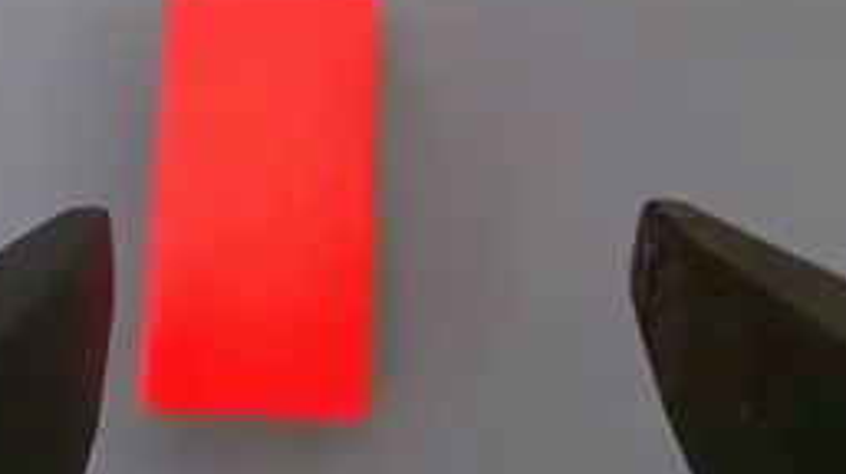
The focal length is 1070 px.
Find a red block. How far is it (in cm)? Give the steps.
Pixel: (264, 195)
Edges: (152, 193), (372, 201)
Span in the image = √((372 − 152)² + (201 − 193)²) = 220 px
Physical span ≈ 3.2 cm
Depth = focal length × physical span / span in the image = 1070 × 3.2 / 220 = 15.6 cm
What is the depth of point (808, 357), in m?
0.08
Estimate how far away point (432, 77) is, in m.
0.17
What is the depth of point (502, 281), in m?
0.16
